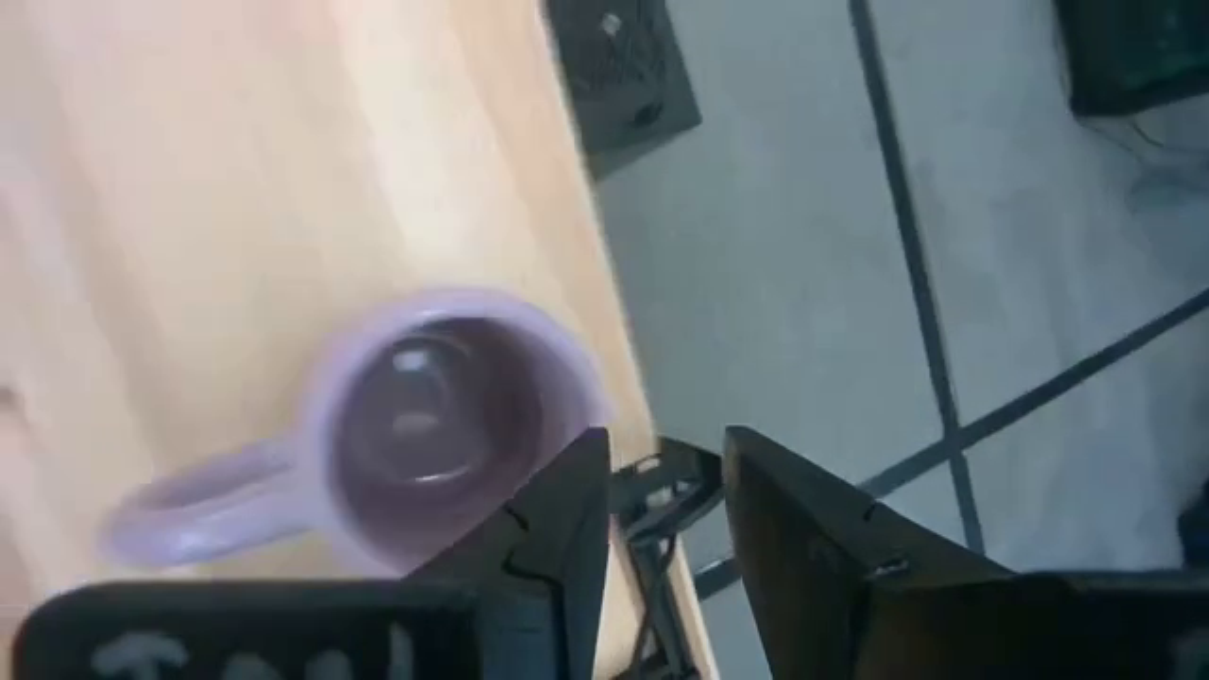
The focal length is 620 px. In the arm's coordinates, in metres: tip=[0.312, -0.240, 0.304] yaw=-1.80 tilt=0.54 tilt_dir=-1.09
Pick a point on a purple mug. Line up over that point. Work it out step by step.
Purple mug: pixel (456, 393)
Where the gripper would land: (471, 382)
Offset right in the picture ≈ -0.006 m
Offset up in the picture ≈ -0.005 m
Picture right, in the arm's axes = (cos(yaw), sin(yaw)) = (cos(-1.80), sin(-1.80)) = (-0.227, -0.974)
Picture up, in the arm's axes = (-sin(yaw), cos(yaw)) = (0.974, -0.227)
Move = offset right × picture right + offset up × picture up = -0.006 × (-0.227, -0.974) + (-0.005) × (0.974, -0.227) = (-0.004, 0.007) m
New position = tip + move = (0.312, -0.240) + (-0.004, 0.007) = (0.308, -0.233) m
Length of the move = √((-0.004)² + 0.007²) = 0.008 m
Already lined up (within 0.02 m)? 0.008 < 0.02, so yes
